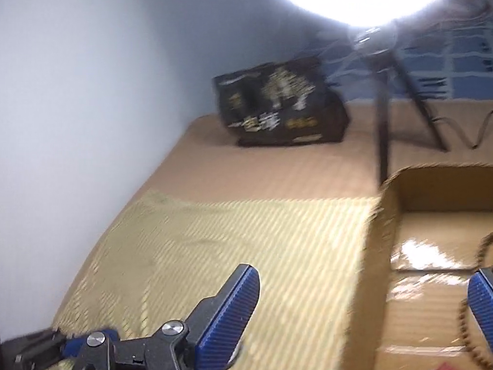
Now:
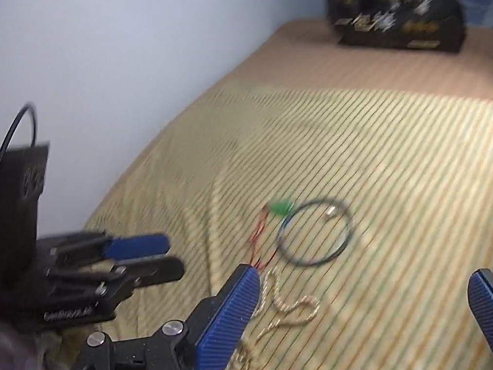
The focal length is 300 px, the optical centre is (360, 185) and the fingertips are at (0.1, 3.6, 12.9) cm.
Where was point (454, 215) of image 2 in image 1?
[320, 323]
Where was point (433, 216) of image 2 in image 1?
[303, 325]
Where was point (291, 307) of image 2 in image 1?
out of view
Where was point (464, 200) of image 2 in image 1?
[329, 308]
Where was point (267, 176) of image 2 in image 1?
[179, 294]
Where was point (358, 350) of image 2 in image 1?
out of view
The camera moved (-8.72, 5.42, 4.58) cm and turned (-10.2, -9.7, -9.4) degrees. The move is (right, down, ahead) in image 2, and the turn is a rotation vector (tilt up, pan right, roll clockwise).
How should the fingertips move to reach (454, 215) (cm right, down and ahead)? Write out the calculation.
Match in image 1: (320, 323)
Lens distortion: too large to triangulate
Depth by eye ≈ 24.2 cm
Right of the camera ≈ 7.9 cm
Down from the camera ≈ 2.5 cm
From the fingertips = (right, down, depth) - fingertips = (7.9, 2.5, 24.2) - (0.1, 3.6, 12.9) = (7.8, -1.1, 11.3) cm
Between the fingers? no
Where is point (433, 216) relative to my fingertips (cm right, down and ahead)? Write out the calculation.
Match in image 1: (303, 325)
Lens distortion: too large to triangulate
Depth by eye ≈ 24.6 cm
Right of the camera ≈ 6.2 cm
Down from the camera ≈ 2.6 cm
From the fingertips = (right, down, depth) - fingertips = (6.2, 2.6, 24.6) - (0.1, 3.6, 12.9) = (6.1, -1.0, 11.7) cm
Between the fingers? no
